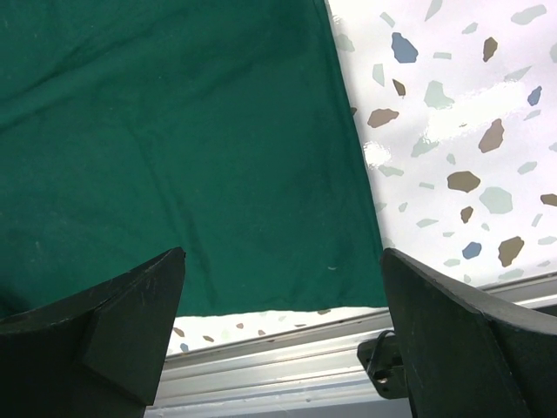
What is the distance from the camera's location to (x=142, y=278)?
4.17 inches

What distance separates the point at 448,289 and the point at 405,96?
168 mm

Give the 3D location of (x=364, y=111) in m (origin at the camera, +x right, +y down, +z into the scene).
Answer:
(0.055, -0.071, 0.237)

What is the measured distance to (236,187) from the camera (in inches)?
11.39

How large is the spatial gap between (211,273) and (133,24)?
22.1 centimetres

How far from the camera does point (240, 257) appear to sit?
1.051ft

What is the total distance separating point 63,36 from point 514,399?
35.0cm

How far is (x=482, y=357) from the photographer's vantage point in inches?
2.88

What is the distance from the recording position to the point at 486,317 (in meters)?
0.074

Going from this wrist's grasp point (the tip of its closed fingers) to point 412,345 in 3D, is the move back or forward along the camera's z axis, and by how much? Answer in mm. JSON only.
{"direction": "back", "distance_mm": 36}

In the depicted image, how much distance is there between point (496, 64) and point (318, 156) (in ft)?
0.410

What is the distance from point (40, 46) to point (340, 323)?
35.5 cm

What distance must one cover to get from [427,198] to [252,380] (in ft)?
0.956

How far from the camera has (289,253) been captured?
11.99 inches

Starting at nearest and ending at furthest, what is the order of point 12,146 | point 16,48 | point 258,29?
point 258,29 < point 16,48 < point 12,146

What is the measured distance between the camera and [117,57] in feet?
0.869

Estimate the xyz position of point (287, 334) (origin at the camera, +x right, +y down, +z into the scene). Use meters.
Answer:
(0.002, 0.124, 0.352)

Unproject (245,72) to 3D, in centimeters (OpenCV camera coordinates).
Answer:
(-2.9, -10.2, 24.6)

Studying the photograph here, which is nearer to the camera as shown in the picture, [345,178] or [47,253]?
[345,178]

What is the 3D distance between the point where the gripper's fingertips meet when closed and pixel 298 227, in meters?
0.141

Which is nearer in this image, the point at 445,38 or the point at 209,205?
the point at 445,38

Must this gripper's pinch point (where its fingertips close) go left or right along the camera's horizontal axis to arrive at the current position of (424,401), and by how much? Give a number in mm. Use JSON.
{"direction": "right", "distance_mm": 44}

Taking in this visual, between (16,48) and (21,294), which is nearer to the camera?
(16,48)

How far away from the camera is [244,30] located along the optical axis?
0.765 ft

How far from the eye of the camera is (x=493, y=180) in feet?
0.769

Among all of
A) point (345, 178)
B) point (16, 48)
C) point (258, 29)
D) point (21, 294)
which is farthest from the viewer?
point (21, 294)

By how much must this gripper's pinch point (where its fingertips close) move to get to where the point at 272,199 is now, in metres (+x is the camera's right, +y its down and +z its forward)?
(-0.009, -0.030, 0.136)
